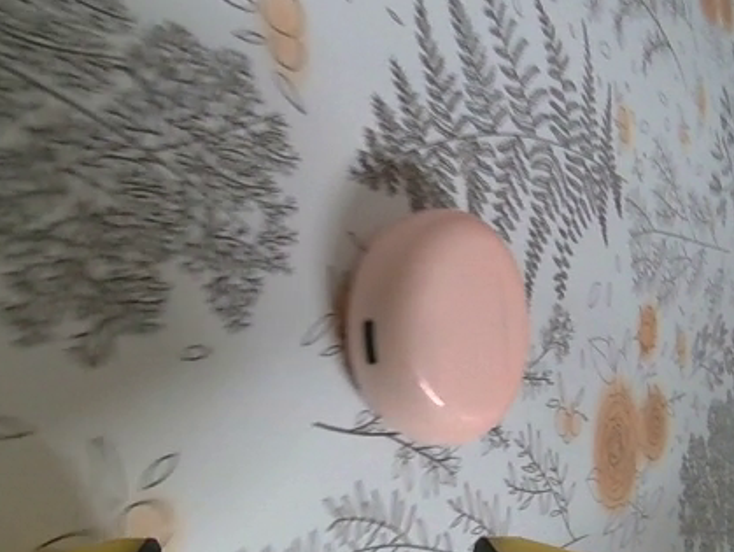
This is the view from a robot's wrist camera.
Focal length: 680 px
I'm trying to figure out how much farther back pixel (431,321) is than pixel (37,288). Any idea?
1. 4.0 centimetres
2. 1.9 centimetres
1

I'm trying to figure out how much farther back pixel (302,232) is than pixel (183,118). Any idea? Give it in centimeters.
2.0 centimetres.

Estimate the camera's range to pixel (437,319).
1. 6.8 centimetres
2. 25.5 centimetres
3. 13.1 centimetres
3

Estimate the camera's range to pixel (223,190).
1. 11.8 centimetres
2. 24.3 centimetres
1

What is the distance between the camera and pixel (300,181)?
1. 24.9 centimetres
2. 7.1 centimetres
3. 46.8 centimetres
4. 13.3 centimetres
4

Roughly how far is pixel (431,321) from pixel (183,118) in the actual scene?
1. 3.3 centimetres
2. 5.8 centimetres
2

